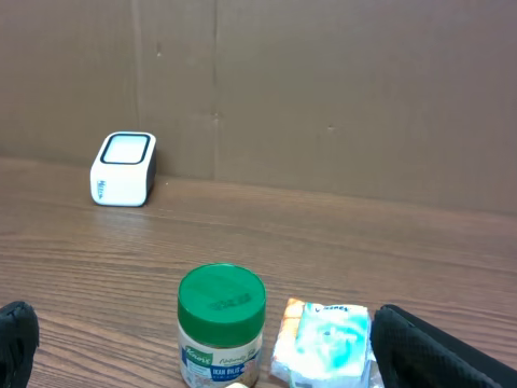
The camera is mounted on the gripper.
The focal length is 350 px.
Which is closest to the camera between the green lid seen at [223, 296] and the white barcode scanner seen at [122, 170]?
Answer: The green lid
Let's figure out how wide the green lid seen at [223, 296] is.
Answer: 2.4 inches
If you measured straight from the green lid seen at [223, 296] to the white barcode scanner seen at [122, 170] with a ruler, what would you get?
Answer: 13.2 inches
